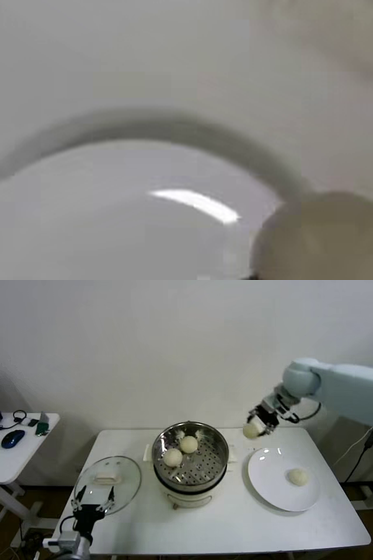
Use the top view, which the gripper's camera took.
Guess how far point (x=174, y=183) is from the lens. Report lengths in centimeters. Roughly 44.5 cm
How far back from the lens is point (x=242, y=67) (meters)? Roughly 0.453 m
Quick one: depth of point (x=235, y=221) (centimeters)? Roughly 44.8 cm
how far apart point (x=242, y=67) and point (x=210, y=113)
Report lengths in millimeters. Roughly 46 mm
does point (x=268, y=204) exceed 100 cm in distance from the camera No
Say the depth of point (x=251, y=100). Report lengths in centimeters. Roughly 45.4 cm
